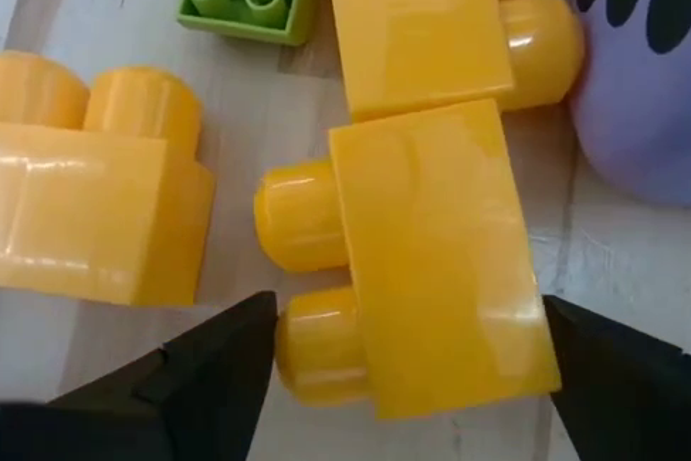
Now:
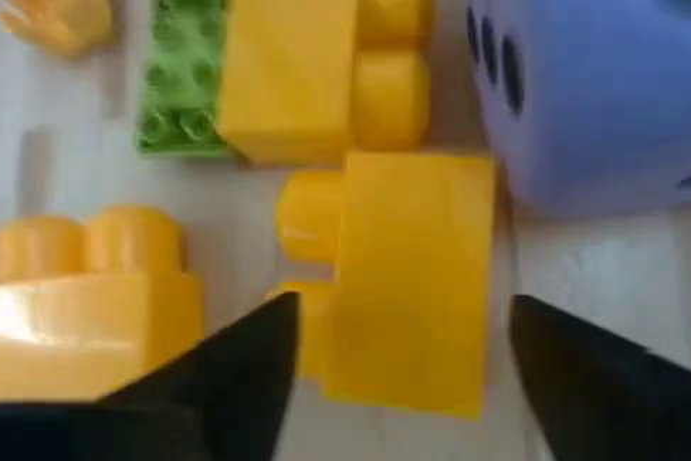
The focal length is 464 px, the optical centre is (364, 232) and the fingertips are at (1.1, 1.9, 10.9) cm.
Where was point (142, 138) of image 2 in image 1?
out of view
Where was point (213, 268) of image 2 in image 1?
[229, 173]
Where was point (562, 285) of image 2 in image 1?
[609, 271]
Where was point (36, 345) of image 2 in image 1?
[3, 202]
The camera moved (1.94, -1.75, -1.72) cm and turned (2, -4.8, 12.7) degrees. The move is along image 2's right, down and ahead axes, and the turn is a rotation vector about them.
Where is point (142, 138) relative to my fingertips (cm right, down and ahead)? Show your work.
Match in image 1: out of view, so can't triangulate
Depth by eye: about 14.5 cm
Right of the camera = (x - centre x) * depth / focal length = (142 - 364) * 14.5 / 464 = -6.9 cm
Down from the camera = (y - centre y) * depth / focal length = (138 - 232) * 14.5 / 464 = -2.9 cm
Offset = (right, down, depth) - fingertips = (-6.9, -2.9, 14.5) - (1.1, 1.9, 10.9) = (-8.0, -4.8, 3.6) cm
Would closing now pinch that exact spot? no
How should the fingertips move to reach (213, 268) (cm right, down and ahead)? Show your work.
Match in image 1: (229, 173)
Lens distortion: small
Corrected for the turn = (229, 173) rotated by (-2, 4.8, -12.7) degrees = (263, 216)
Disparity in y = 216 - 268 = -52 px
Pixels from centre = 216 - 232 = -16 px
Depth = (focal length * move down - pixels from centre * move ahead) / disparity = (464 * (-1.75) - (-16) * (-1.72)) / (-52) = (-812 - 27.52) / (-52) = -839.52 / (-52) = 16.1 cm
Right of the camera = (x - centre x) * depth / focal length = (213 - 364) * 16.1 / 464 = -5.2 cm
Down from the camera = (y - centre y) * depth / focal length = (268 - 232) * 16.1 / 464 = 1.2 cm
Offset = (right, down, depth) - fingertips = (-5.2, 1.2, 16.1) - (1.1, 1.9, 10.9) = (-6.3, -0.7, 5.2) cm
Would closing now pinch that exact spot? no
